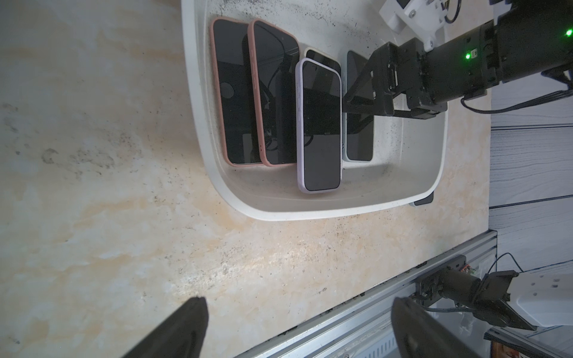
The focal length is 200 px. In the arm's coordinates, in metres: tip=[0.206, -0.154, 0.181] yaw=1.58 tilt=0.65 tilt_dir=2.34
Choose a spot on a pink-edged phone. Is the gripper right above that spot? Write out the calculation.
Pink-edged phone: pixel (229, 41)
Spot straight below the gripper: (224, 226)
Error right in the image ≈ 0.002 m
Error up in the image ≈ 0.185 m
Image right, in the arm's axes = (cos(yaw), sin(yaw)) = (cos(1.58), sin(1.58)) = (-0.009, 1.000)
Image up, in the arm's axes = (-sin(yaw), cos(yaw)) = (-1.000, -0.009)
Move = error right * image right + error up * image up = 0.002 * (-0.009, 1.000) + 0.185 * (-1.000, -0.009) = (-0.185, 0.000) m
New position = tip + move = (0.206, -0.154) + (-0.185, 0.000) = (0.021, -0.154) m
Distance to move = sqrt((-0.185)^2 + 0.000^2) = 0.185 m
Lined up (within 0.02 m)? 0.185 >= 0.02, so no
